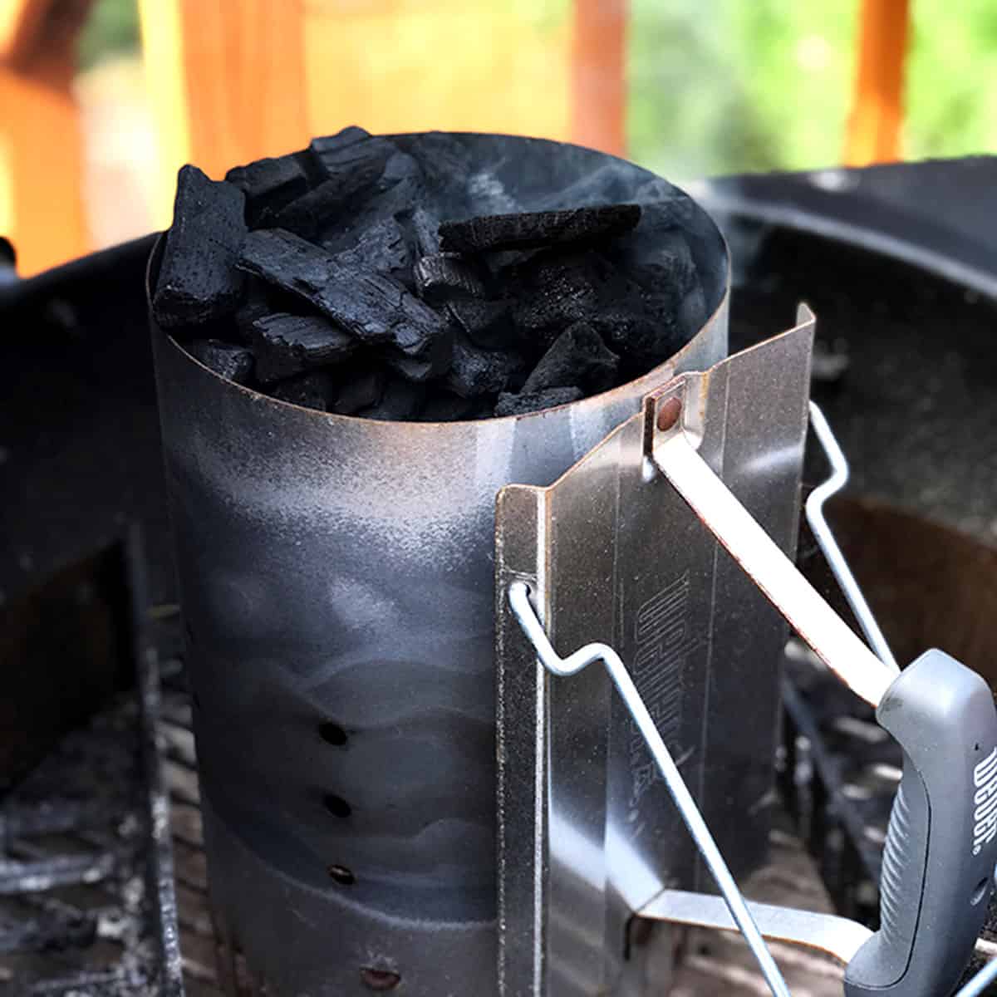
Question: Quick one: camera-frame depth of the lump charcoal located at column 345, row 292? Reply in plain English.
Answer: The camera is 30.1 inches from the lump charcoal located at column 345, row 292.

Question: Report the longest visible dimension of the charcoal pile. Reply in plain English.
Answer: Around 7.0 inches, longest side.

